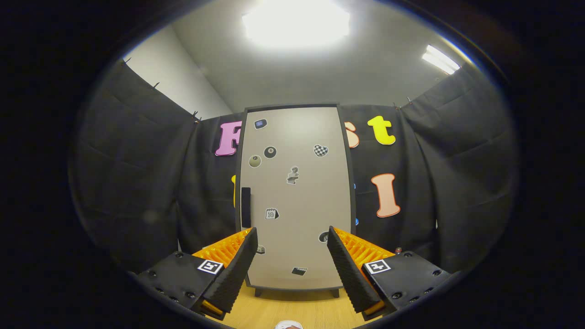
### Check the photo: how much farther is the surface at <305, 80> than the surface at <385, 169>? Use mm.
359 mm.

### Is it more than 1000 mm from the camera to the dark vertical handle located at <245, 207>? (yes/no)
No.

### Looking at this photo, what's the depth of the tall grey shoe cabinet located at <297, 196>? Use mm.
435 mm.

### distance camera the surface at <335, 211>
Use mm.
415 mm.

